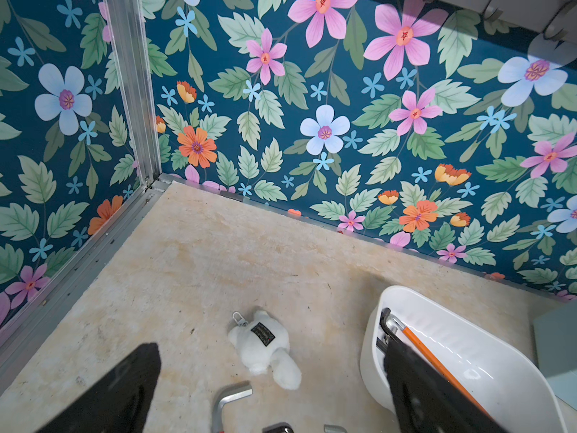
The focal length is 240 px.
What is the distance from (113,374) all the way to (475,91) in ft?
1.68

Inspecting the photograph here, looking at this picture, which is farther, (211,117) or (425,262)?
(425,262)

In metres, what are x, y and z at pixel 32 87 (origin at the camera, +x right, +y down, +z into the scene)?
(-0.317, -0.150, 0.284)

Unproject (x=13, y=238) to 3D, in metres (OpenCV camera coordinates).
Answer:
(-0.368, 0.027, 0.305)

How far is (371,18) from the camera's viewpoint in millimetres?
346

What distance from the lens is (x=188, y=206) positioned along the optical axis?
0.49 m

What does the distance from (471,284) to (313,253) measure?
0.37 metres

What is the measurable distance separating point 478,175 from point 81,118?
26.79 inches

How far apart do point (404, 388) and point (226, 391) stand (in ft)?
0.96

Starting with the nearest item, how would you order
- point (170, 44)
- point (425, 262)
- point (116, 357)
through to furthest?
point (116, 357)
point (170, 44)
point (425, 262)

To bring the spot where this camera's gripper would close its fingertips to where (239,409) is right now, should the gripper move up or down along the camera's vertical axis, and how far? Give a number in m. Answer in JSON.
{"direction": "down", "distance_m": 0.169}

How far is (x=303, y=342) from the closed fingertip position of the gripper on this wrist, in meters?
0.30

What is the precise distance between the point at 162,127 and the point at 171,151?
51 mm

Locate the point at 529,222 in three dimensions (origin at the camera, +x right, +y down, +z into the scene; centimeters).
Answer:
(47.8, 1.2, 50.3)

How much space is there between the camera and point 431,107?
405 millimetres

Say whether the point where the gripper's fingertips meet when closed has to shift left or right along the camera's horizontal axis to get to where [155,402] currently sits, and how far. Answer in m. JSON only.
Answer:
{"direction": "left", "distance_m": 0.150}

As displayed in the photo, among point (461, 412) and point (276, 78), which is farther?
point (276, 78)

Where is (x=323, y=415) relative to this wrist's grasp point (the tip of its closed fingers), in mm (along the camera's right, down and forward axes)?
(48, 187, 214)

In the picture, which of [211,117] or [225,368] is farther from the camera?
[211,117]

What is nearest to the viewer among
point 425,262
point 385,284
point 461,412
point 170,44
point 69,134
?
point 461,412

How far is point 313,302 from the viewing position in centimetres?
41.4

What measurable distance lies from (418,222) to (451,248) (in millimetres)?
107

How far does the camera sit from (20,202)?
30.2 centimetres

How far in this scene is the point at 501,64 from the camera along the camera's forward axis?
35.9cm

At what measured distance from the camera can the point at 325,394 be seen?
12.79 inches

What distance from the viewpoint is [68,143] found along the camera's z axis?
1.143 feet

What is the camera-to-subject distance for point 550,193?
1.520 ft
